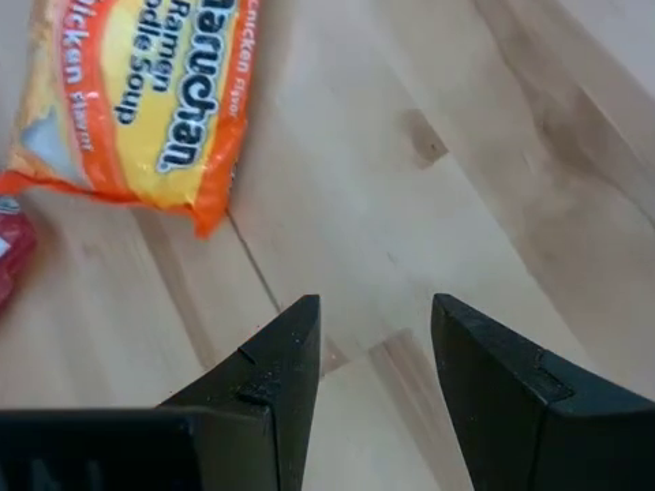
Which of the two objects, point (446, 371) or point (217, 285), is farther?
point (217, 285)

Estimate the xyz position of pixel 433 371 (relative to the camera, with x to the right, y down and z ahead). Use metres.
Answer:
(0.035, 0.042, 0.147)

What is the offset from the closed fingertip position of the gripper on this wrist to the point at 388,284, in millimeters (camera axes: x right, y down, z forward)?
(6, -5, 46)

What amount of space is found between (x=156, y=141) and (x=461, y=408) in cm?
14.4

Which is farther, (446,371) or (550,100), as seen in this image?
(550,100)

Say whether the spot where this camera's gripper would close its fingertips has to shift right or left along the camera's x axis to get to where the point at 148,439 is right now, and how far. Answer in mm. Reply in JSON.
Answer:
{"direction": "left", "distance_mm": 29}

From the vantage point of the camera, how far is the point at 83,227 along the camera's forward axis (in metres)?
0.22

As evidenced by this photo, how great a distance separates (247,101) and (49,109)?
0.08 metres

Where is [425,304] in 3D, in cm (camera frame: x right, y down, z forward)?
(3.3, 2.0, 14.9)

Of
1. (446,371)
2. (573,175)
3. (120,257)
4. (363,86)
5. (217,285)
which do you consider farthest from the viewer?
(120,257)

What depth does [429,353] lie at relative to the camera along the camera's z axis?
0.15 metres

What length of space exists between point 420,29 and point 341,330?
111 millimetres

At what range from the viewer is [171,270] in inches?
7.66

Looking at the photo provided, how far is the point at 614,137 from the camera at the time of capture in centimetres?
12.9

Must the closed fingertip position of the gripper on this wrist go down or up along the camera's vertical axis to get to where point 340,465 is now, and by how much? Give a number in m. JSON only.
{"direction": "down", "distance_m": 0.060}

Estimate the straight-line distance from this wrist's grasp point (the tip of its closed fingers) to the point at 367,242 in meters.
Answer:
0.05

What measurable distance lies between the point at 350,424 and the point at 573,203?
0.10 metres

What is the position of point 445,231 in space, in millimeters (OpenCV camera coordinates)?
(40, -5, 148)

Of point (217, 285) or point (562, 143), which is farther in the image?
point (217, 285)

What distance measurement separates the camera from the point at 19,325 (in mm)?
233

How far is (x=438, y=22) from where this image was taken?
153mm

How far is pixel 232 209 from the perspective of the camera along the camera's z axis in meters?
0.18

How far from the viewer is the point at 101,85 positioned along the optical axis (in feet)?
0.57

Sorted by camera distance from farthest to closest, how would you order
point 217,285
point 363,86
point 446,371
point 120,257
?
point 120,257
point 217,285
point 363,86
point 446,371

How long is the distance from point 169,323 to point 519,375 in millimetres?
160

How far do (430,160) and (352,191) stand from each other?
0.098 ft

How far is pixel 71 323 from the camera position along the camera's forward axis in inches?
8.59
